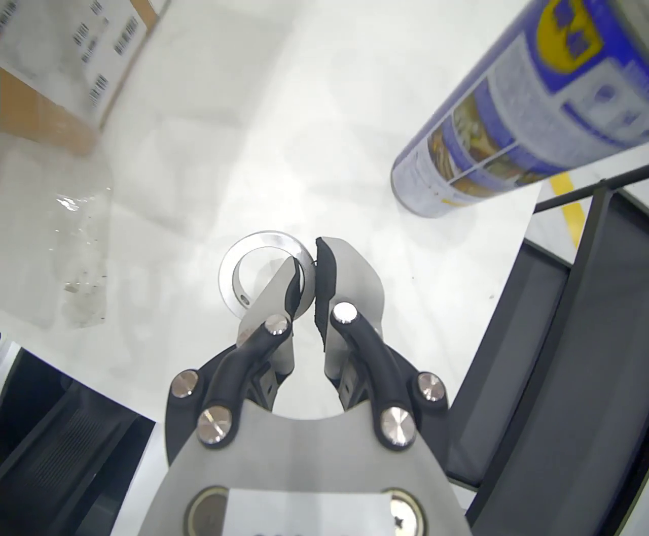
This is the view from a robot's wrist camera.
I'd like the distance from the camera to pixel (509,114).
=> Around 8.5cm.
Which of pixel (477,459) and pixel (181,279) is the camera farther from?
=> Pixel (477,459) is farther.
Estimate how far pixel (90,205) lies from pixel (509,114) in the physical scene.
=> Estimated: 28.7cm.
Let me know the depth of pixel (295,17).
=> Somewhere near 20.3cm.
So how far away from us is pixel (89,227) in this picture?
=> Maybe 19.8cm.
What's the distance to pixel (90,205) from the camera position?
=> 19.9cm, roughly.
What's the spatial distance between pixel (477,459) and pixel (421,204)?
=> roughly 92.3cm
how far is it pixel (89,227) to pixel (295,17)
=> Just about 25.6cm.
